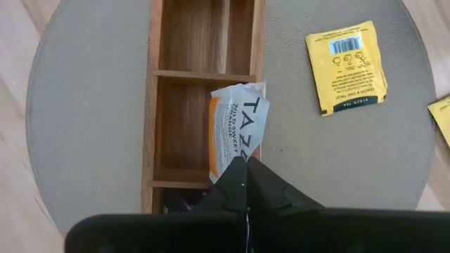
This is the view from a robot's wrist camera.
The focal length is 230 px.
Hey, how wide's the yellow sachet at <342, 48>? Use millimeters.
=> Roughly 64 mm.
